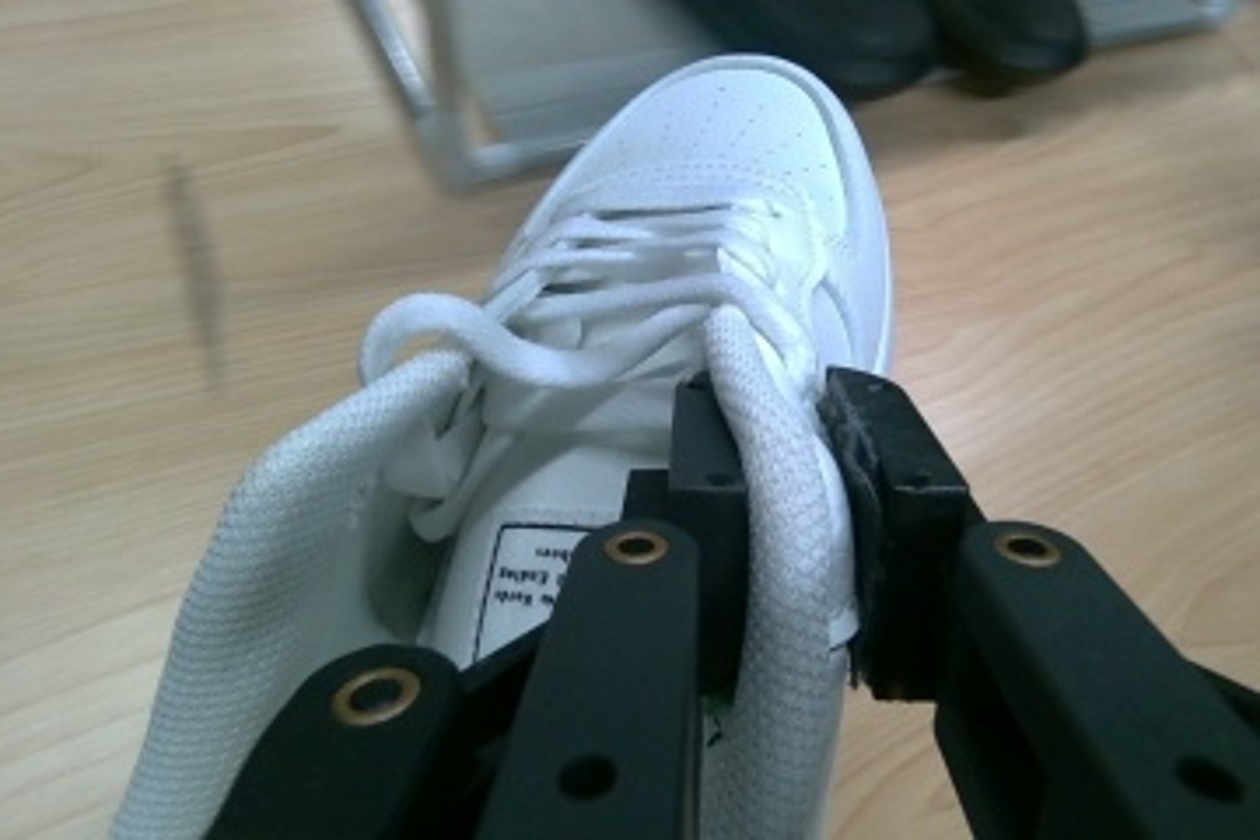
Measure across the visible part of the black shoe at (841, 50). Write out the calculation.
True size ≈ 8.3 cm
Edge pixels: (736, 50), (936, 50)
Size in pixels = 936 - 736 = 200 px
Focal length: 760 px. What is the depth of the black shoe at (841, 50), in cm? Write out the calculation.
Depth = focal length × true size / size in pixels = 760 × 8.3 / 200 = 31.5 cm
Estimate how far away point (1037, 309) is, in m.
0.307
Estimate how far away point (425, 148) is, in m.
0.269
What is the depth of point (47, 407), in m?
0.200
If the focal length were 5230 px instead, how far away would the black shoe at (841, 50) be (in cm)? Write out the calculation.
Depth = focal length × true size / size in pixels = 5230 × 8.3 / 200 = 217.0 cm
